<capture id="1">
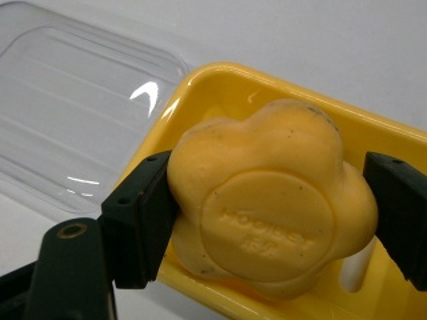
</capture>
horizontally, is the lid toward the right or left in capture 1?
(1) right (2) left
(2) left
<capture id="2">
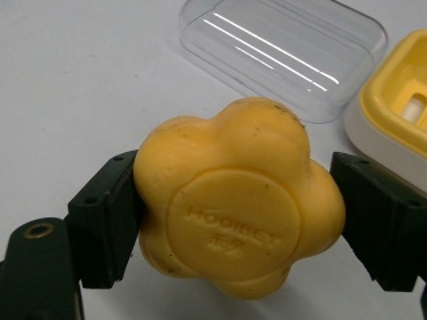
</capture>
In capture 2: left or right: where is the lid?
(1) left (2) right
(2) right
